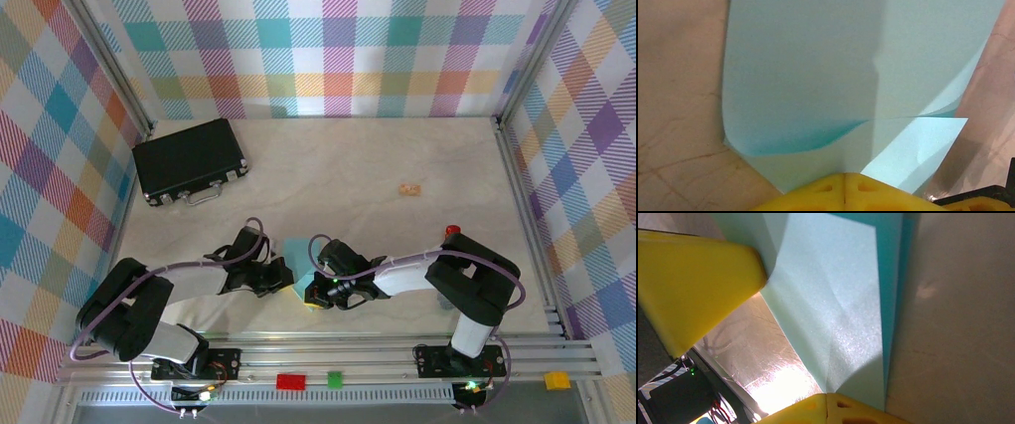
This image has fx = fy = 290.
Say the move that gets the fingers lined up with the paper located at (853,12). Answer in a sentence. The alignment correction needed for the paper located at (853,12) in the tool frame is 0.1 in right and 2.2 in up.
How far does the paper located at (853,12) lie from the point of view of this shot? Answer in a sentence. Seen from the camera, the paper located at (853,12) lies at a depth of 2.8 in.
